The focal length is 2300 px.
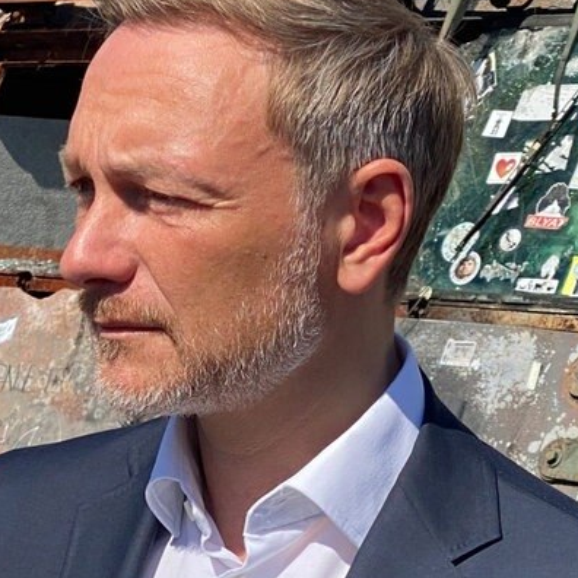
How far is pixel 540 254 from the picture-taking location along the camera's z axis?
201 inches

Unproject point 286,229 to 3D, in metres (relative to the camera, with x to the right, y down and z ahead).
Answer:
(0.00, -0.05, 1.86)

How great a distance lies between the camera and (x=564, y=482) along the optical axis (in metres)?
4.51

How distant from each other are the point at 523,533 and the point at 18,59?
489 centimetres

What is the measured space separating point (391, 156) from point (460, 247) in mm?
3327

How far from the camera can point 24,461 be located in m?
2.04

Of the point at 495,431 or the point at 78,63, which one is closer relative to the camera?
the point at 495,431

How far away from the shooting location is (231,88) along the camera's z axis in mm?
1853

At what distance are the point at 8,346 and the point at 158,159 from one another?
3.69m

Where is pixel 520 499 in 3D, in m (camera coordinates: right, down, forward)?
(0.18, 0.17, 1.82)

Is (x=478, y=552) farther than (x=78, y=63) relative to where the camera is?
No

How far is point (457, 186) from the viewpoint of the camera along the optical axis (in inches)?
212

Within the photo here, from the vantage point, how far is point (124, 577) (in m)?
1.88

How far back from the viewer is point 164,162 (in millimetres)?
1838

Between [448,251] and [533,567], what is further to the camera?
[448,251]

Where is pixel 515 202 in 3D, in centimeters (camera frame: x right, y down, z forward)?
(51, -20, 523)

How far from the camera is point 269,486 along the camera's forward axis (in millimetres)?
1897

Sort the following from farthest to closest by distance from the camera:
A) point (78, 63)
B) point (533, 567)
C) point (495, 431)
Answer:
point (78, 63) → point (495, 431) → point (533, 567)

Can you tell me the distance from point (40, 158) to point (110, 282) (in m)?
4.72

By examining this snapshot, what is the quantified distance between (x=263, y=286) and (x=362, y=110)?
0.55ft

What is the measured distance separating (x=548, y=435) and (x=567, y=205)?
0.74 m

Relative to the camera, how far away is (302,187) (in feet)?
6.13

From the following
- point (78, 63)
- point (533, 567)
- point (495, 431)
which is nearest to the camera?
point (533, 567)
